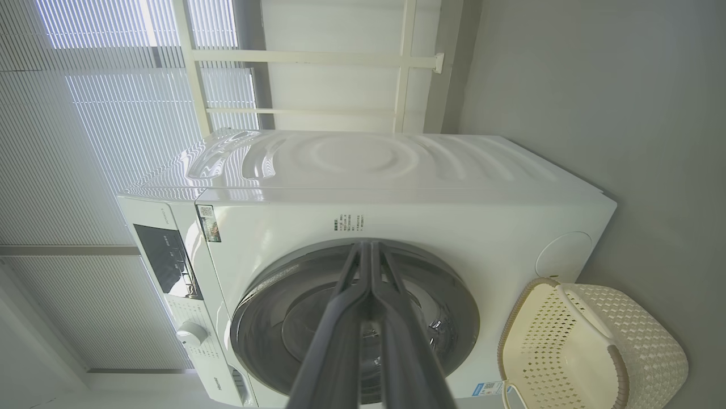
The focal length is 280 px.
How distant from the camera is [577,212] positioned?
46.3 cm

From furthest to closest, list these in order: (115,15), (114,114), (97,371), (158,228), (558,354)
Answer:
1. (97,371)
2. (114,114)
3. (115,15)
4. (558,354)
5. (158,228)

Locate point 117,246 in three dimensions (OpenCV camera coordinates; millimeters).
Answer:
(-1475, 109, 1648)

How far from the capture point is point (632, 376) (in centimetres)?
33.5

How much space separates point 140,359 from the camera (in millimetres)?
2120

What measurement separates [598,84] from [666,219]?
294 mm

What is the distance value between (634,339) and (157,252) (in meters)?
0.738

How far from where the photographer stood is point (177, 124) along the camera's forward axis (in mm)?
1363

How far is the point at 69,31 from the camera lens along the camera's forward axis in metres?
1.140

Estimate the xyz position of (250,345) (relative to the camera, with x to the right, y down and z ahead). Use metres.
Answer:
(-0.212, 0.225, 0.531)

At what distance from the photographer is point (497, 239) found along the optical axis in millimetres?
477

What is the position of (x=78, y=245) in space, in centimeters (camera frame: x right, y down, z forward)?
(-168.6, 10.1, 160.1)

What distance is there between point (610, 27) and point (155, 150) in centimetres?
180.7

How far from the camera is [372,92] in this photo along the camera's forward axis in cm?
126.0

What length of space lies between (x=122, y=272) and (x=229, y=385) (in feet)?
5.256

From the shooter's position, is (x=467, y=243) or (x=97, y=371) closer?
(x=467, y=243)

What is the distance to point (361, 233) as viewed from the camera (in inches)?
17.86

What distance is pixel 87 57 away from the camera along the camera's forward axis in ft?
3.930

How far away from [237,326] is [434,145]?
25.56 inches

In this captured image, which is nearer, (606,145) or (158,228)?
(158,228)

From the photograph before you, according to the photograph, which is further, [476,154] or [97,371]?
[97,371]

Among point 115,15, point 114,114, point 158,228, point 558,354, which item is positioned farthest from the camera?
point 114,114

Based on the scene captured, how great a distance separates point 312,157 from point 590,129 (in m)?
0.572
